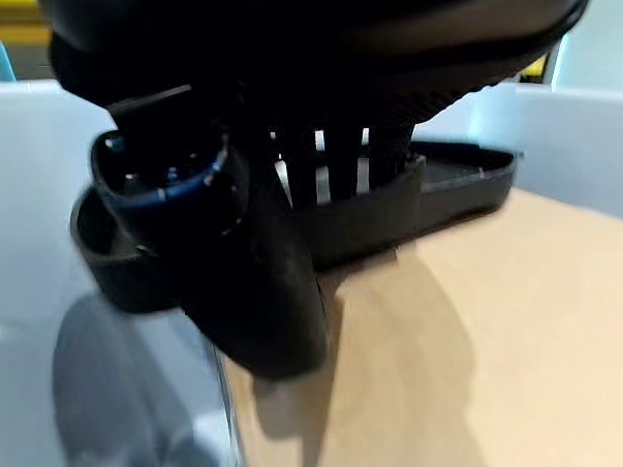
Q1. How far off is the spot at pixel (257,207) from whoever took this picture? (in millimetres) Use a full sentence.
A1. From the viewpoint of this photo, the spot at pixel (257,207) is 62 millimetres away.

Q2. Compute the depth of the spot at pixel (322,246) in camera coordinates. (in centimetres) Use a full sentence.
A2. The spot at pixel (322,246) sits 11.5 centimetres from the camera.

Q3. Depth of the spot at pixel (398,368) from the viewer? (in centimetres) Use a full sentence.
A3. Seen from the camera, the spot at pixel (398,368) lies at a depth of 9.6 centimetres.

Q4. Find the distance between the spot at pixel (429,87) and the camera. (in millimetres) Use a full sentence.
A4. Looking through the camera, the spot at pixel (429,87) is about 59 millimetres away.

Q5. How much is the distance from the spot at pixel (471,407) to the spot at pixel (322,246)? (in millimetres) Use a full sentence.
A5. In the real scene, the spot at pixel (471,407) and the spot at pixel (322,246) are separated by 68 millimetres, point to point.

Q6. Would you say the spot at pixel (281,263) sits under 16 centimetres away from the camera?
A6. Yep.

